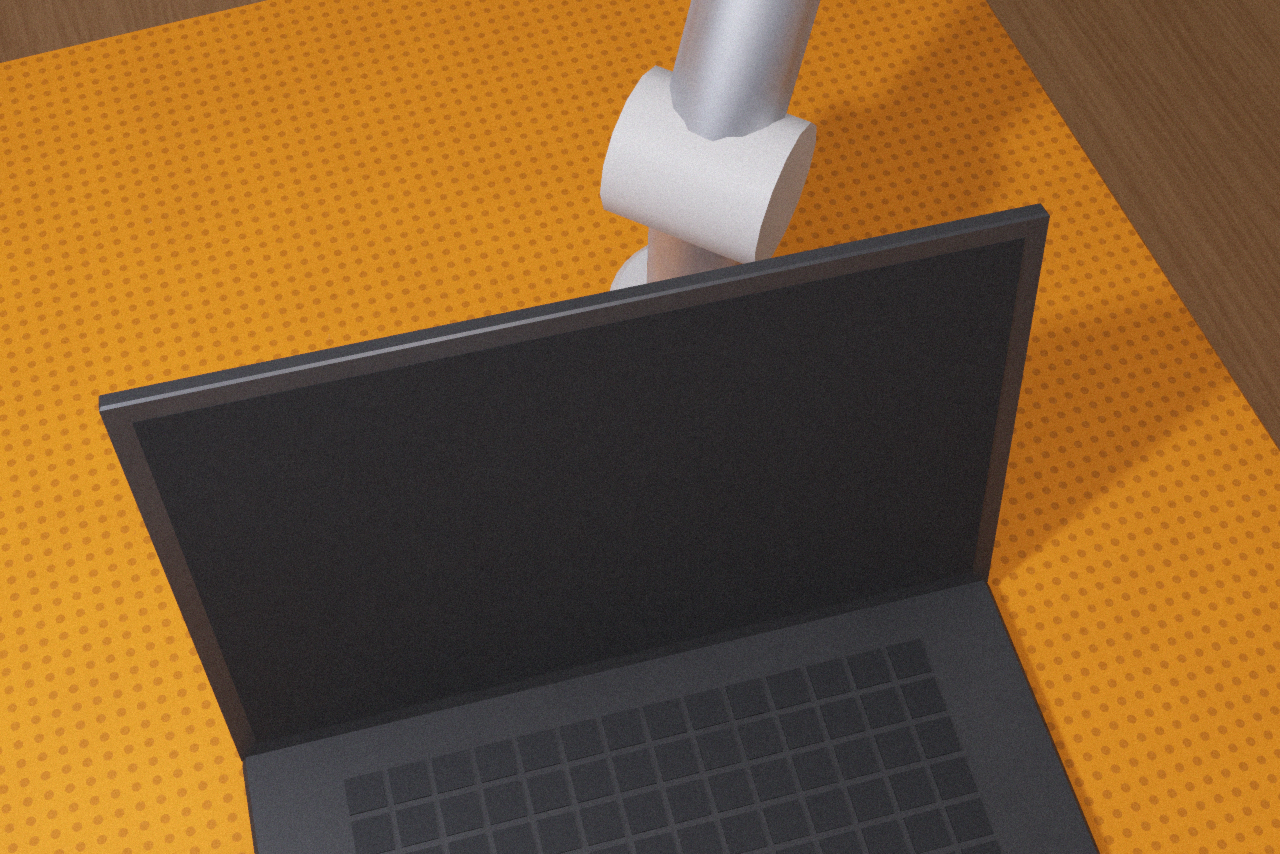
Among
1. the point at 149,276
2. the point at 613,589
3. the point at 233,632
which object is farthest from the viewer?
the point at 149,276

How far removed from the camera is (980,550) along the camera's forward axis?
2.340 feet

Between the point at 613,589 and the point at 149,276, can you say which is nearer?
the point at 613,589

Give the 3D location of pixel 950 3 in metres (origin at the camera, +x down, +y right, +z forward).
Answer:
(-0.253, 0.185, 0.938)

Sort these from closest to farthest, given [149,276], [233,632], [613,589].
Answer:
[233,632], [613,589], [149,276]

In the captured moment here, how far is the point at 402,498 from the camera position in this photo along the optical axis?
1.954 feet

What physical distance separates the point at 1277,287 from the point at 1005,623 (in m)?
1.204

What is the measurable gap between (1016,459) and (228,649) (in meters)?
0.388

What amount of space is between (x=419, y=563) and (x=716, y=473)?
12.4cm

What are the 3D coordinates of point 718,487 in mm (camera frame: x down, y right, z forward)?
(25, 32, 637)

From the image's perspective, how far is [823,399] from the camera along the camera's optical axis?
61.8cm

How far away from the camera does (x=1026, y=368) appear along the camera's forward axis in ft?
2.641

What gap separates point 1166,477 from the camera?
0.773 metres

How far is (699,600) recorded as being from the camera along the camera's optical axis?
0.685 metres

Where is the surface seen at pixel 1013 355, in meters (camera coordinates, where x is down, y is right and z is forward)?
(-0.029, 0.149, 0.629)

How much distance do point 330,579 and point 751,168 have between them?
241mm

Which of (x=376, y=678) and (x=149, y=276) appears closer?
(x=376, y=678)

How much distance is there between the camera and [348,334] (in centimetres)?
80.9

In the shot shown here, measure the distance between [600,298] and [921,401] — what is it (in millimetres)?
152

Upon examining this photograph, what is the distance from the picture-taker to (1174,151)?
1.875 meters

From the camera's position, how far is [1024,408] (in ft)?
2.601

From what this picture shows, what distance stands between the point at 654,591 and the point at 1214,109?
4.887ft

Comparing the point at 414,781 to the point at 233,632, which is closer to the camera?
the point at 233,632
